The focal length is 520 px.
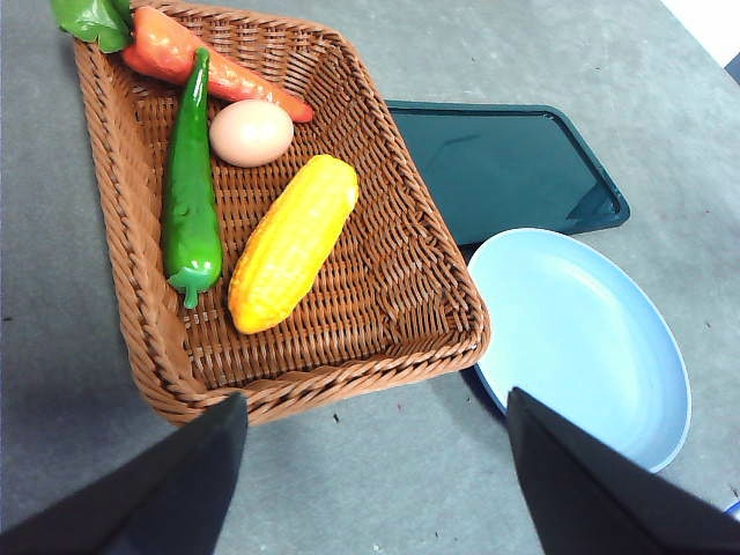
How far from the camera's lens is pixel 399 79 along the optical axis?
0.538 metres

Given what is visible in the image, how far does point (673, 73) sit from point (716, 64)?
190 millimetres

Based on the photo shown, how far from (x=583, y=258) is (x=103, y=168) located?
0.382 metres

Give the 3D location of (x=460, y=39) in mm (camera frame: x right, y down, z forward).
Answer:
(98, -286, 632)

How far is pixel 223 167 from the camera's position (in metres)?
0.374

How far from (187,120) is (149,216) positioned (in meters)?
0.078

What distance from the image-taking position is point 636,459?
38.0cm

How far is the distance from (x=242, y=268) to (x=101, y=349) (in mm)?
87

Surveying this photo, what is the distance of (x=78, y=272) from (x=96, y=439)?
100 millimetres

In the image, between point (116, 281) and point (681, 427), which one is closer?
point (116, 281)

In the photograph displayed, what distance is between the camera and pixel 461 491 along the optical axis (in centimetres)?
32.5

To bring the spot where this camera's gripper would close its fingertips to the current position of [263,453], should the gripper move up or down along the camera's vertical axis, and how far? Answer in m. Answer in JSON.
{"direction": "down", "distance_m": 0.068}

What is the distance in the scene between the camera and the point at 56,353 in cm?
27.8

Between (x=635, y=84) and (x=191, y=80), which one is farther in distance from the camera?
(x=635, y=84)

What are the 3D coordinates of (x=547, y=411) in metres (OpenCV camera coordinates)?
(0.034, 0.027, 0.108)

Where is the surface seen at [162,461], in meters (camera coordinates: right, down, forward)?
(-0.036, 0.031, 0.089)

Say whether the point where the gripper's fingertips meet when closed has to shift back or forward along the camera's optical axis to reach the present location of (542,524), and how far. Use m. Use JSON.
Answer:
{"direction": "back", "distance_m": 0.021}

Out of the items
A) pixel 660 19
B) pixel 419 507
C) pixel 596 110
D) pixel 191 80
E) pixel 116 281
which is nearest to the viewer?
pixel 116 281

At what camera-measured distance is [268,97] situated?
38.6cm

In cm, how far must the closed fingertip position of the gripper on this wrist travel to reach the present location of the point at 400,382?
15.9

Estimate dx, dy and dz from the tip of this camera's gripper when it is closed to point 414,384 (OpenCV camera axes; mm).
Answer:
(23, 42, 229)

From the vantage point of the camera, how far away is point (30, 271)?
0.296m

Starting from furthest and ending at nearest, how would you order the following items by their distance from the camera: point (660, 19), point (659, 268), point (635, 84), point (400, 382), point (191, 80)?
point (660, 19) > point (635, 84) > point (659, 268) > point (191, 80) > point (400, 382)

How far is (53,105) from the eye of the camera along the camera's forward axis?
0.360 metres

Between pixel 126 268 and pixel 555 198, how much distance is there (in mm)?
412

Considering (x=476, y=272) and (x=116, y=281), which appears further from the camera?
(x=476, y=272)

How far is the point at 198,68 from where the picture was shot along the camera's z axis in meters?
0.340
